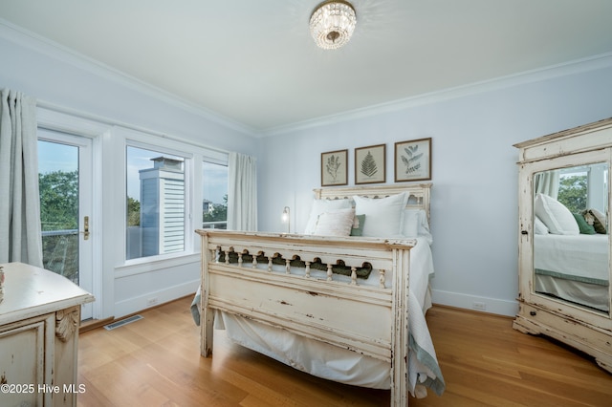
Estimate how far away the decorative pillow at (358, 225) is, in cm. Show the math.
Edge pixels: (360, 214), (356, 236)
True size ≈ 23.1 cm
Size in pixels = √((360 - 356)² + (236 - 214)²) = 22 px
Focal length ≈ 240 px
Depth = focal length × true size / size in pixels = 240 × 23.1 / 22 = 252.0 cm
